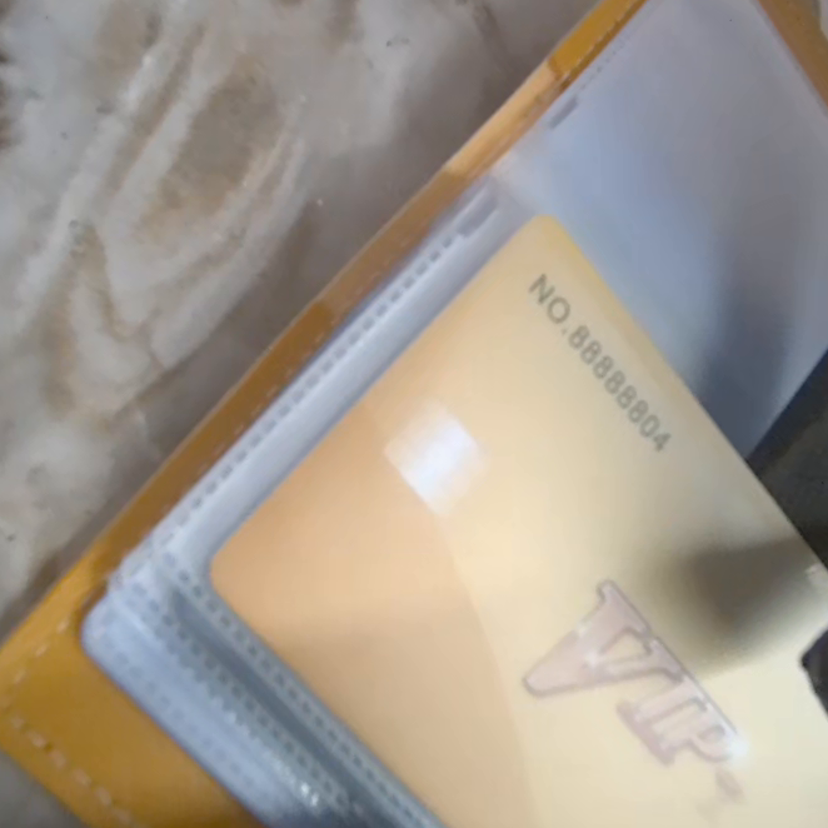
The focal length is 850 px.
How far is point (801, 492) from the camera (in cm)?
10.6
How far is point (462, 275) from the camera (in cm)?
9.8
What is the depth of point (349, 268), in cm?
11.4
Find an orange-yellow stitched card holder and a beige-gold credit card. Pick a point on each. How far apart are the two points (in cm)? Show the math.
Orange-yellow stitched card holder: pixel (404, 623), depth ≈ 9.2 cm
Beige-gold credit card: pixel (529, 577), depth ≈ 9.6 cm
Offset across the image ≈ 1.5 cm
Depth offset = 9.6 - 9.2 = 0.4 cm
Total distance = √(offset across the image² + depth offset²) = √(1.5² + 0.4²) = 1.6 cm
